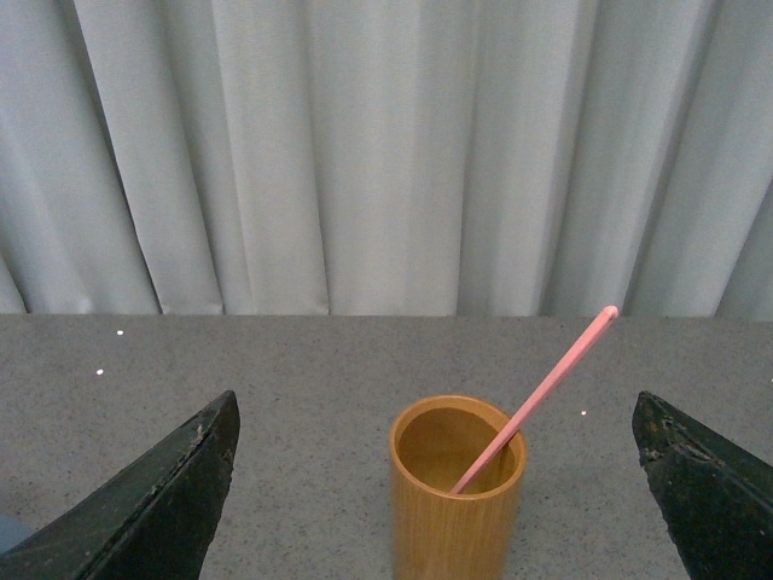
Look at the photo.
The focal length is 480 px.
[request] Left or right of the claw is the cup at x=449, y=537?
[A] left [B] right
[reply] B
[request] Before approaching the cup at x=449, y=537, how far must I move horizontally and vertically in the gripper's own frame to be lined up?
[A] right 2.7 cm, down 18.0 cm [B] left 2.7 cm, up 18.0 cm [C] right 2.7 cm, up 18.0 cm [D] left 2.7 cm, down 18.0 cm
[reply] A
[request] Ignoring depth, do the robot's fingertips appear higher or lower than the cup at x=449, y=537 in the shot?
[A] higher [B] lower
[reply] A
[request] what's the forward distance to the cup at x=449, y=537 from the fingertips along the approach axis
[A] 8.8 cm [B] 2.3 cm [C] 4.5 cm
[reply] A
